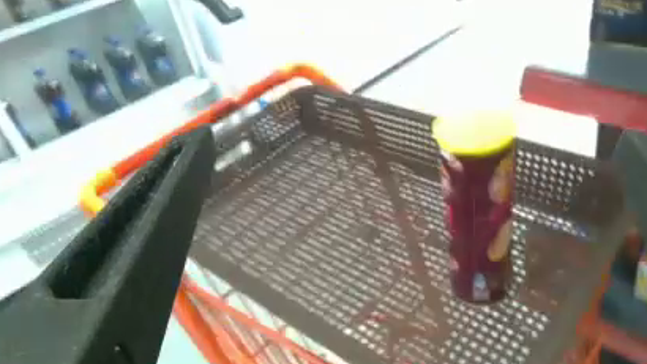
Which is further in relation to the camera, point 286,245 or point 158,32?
point 158,32

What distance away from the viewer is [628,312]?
78.7cm

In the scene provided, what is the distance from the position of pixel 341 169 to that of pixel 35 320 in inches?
26.22

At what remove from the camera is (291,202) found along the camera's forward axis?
716 millimetres

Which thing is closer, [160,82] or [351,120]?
[351,120]

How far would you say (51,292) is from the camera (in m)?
0.086

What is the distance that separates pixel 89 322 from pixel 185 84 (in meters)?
2.041

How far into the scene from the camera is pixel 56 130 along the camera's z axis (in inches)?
78.00

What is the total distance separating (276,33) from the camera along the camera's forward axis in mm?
2033

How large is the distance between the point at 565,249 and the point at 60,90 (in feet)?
6.118

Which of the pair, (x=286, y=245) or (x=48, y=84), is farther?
(x=48, y=84)

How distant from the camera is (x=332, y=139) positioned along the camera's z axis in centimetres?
79.3

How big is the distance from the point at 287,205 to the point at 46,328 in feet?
2.081

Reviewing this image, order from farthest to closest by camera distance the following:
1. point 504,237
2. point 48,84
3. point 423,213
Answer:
point 48,84 > point 423,213 > point 504,237

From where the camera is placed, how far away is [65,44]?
1.917 m

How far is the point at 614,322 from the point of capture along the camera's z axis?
0.784m

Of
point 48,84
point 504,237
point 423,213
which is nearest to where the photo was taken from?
point 504,237

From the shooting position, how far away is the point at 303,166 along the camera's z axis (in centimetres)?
76.5

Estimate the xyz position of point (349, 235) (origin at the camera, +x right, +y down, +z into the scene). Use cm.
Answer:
(3.3, 6.8, 65.0)

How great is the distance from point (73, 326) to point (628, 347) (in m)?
0.888

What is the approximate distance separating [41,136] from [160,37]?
0.561 metres

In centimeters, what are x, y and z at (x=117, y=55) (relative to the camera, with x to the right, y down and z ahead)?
(-74.8, -46.1, 194.8)

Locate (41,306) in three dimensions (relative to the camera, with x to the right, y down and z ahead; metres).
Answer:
(-0.042, 0.019, 0.082)
